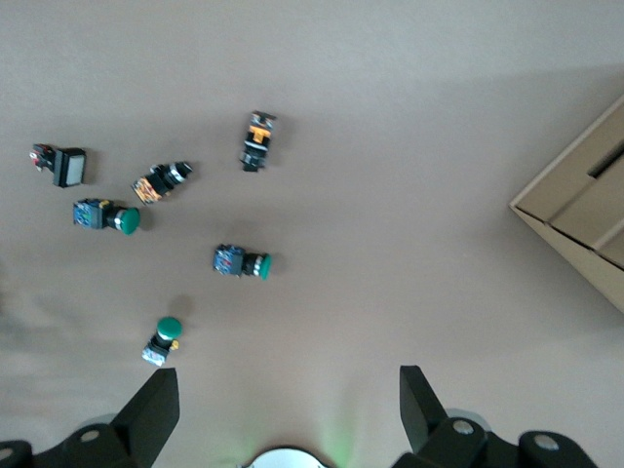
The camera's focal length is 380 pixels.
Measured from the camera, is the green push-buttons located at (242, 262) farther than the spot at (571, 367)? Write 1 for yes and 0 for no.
0
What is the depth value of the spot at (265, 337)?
approximately 61.8 centimeters
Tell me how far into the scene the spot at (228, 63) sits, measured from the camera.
approximately 47.0 centimeters
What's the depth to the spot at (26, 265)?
approximately 57.4 centimeters
